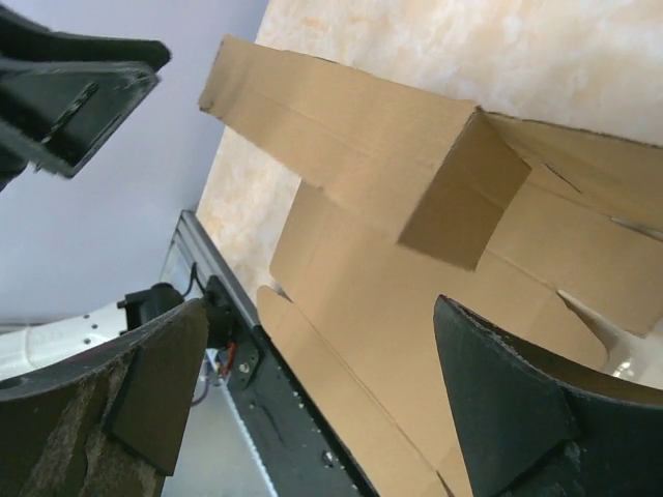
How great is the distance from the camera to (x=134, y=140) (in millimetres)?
698

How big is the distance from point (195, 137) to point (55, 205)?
264 millimetres

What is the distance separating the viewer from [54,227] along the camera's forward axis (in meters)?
0.70

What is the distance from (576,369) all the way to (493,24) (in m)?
0.35

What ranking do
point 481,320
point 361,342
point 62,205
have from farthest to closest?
point 62,205 > point 361,342 > point 481,320

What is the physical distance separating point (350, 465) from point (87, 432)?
0.40 m

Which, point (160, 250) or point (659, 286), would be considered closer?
point (659, 286)

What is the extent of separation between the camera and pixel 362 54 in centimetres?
46.3

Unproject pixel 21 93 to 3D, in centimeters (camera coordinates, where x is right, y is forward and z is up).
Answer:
(-17.7, 22.9, 9.1)

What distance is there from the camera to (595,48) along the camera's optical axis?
281 mm

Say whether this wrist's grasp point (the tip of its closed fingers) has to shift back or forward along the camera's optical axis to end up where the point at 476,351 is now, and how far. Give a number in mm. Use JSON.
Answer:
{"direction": "back", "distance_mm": 40}

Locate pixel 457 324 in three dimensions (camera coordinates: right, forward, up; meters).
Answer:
(0.039, 0.124, -0.022)

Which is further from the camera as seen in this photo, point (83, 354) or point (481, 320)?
point (481, 320)

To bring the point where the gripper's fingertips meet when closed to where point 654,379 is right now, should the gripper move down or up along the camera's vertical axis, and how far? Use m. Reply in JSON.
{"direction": "down", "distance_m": 0.056}

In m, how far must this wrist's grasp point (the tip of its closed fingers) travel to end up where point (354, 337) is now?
0.29

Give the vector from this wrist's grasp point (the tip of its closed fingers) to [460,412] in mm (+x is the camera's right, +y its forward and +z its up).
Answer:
(42, -28, -28)

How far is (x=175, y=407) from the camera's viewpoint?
11.6 cm

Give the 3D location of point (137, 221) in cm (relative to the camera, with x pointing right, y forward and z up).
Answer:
(-37.4, 77.8, 6.0)

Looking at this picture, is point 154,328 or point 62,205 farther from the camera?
point 62,205

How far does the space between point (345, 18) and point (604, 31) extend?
0.31m

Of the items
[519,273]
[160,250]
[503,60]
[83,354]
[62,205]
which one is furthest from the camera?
[160,250]

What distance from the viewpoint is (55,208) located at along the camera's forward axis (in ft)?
2.25

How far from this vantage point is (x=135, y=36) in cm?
62.0

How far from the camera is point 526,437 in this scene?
3.24 inches

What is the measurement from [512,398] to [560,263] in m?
0.23

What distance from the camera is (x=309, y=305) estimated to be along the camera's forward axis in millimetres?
487

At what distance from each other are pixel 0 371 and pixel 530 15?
63.4 cm
